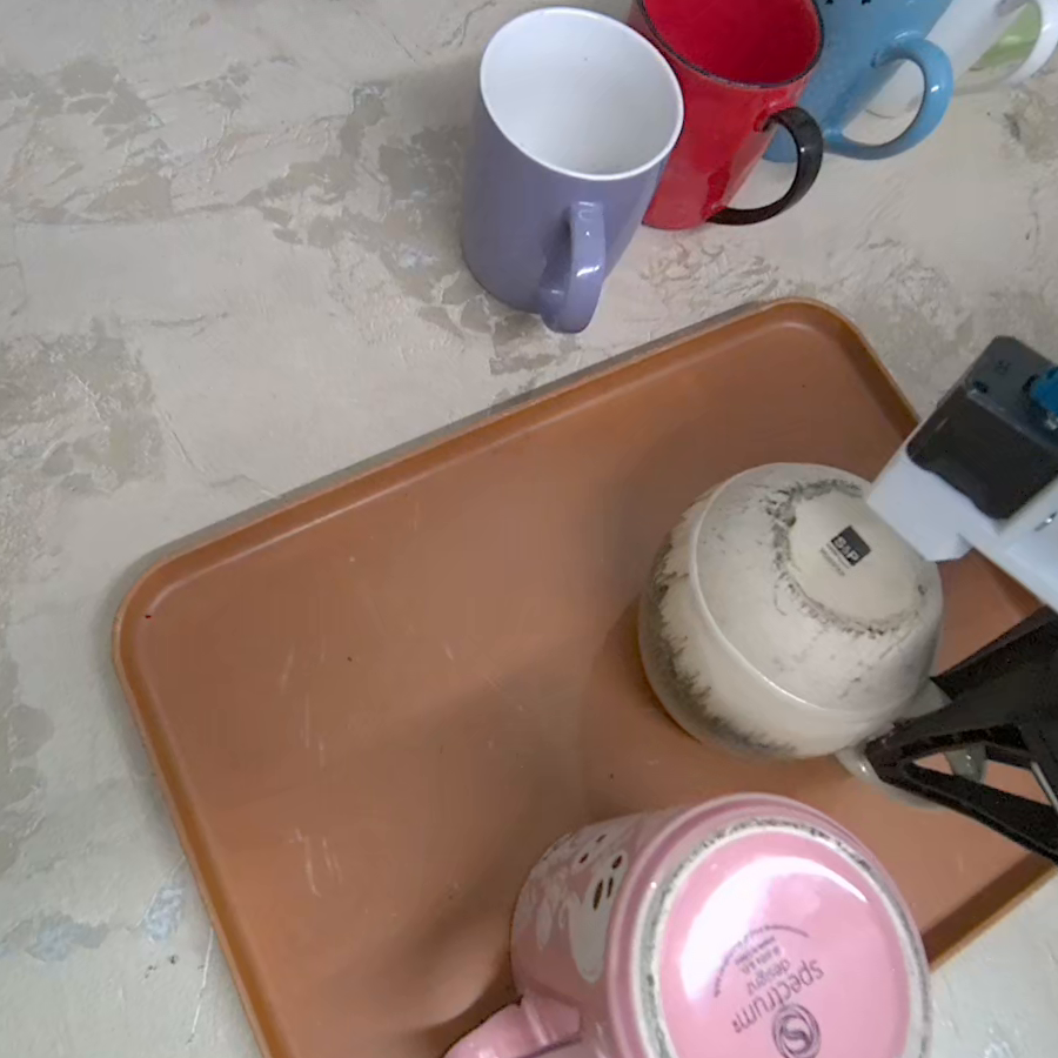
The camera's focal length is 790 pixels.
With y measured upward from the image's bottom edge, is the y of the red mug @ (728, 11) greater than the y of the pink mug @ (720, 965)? Yes.
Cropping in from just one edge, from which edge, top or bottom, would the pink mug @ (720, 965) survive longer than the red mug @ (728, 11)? Top.
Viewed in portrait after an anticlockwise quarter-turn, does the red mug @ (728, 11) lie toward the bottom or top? Top.
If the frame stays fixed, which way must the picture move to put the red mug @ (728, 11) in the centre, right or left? Left.
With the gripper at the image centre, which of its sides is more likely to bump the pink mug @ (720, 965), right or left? Right.
